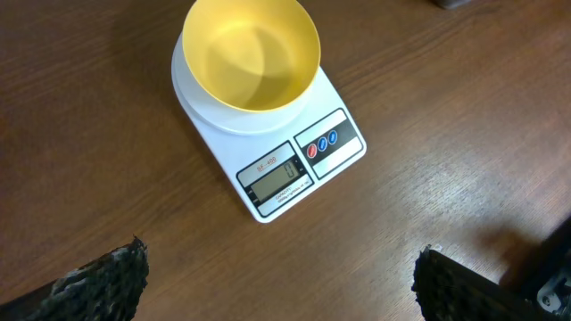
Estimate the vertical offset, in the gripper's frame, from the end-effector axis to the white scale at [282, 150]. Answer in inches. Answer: 2.1 in down
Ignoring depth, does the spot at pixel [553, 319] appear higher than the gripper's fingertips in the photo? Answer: no
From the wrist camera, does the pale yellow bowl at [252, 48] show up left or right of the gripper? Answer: left
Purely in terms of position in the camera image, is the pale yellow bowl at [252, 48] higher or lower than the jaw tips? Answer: higher
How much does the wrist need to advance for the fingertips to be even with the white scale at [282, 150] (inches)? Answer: 8.3 in
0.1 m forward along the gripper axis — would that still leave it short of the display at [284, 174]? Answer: yes
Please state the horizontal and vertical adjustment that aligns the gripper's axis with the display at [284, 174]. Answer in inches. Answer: 0.1 in left, 3.0 in down
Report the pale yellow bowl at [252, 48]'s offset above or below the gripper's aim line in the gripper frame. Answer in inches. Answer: 1.8 in up
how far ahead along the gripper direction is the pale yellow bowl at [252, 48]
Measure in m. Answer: 0.242 m
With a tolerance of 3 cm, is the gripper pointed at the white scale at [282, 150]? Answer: no
